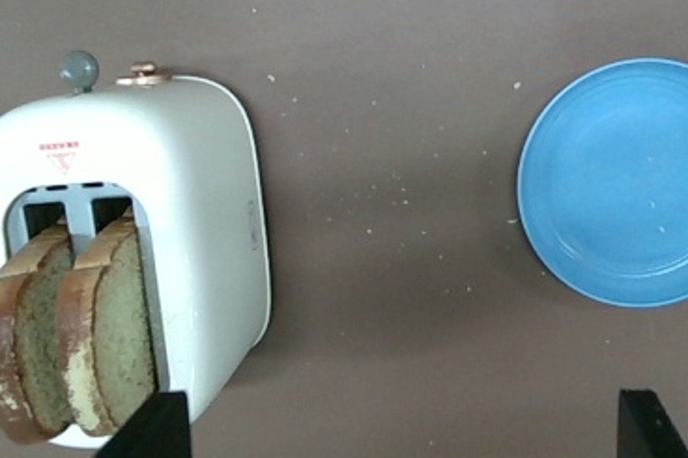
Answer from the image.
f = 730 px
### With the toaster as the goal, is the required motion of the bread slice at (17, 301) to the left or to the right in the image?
Right.

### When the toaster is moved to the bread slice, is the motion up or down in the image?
Down.

